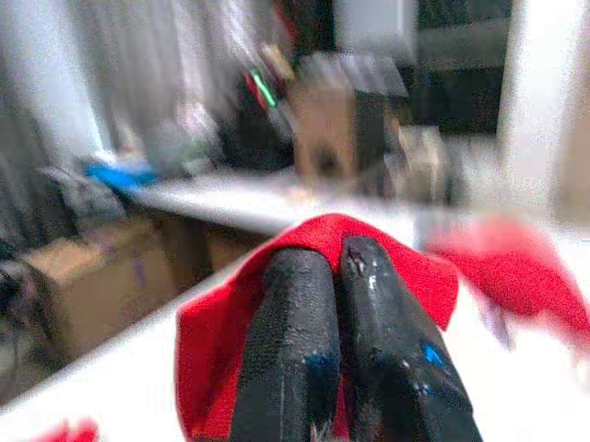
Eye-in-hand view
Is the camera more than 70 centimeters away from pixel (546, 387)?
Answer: No.
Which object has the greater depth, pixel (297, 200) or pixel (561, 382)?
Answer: pixel (297, 200)
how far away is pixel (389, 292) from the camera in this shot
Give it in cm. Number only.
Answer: 7.0
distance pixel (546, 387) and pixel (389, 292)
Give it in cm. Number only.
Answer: 42.9
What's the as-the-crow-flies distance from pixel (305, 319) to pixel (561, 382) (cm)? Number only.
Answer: 45.1
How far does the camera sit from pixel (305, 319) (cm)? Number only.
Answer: 6.3
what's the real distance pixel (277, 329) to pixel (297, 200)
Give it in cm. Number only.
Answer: 97.3
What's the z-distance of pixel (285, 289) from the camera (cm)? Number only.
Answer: 6.9
